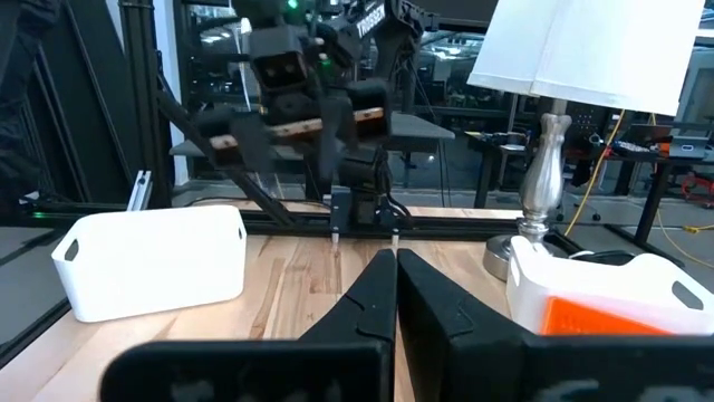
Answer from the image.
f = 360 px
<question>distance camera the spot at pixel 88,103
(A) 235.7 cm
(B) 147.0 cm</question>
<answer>(A) 235.7 cm</answer>
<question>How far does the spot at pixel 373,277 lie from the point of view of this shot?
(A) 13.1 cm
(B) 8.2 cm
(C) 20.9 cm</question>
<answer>(B) 8.2 cm</answer>
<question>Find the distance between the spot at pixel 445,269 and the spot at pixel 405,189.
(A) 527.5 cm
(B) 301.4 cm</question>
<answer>(B) 301.4 cm</answer>
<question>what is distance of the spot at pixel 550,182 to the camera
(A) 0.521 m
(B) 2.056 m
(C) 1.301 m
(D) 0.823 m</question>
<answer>(A) 0.521 m</answer>
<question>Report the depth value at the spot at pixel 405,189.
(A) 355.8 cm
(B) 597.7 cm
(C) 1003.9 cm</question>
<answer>(A) 355.8 cm</answer>
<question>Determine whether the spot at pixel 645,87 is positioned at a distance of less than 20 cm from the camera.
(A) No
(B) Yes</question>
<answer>(A) No</answer>
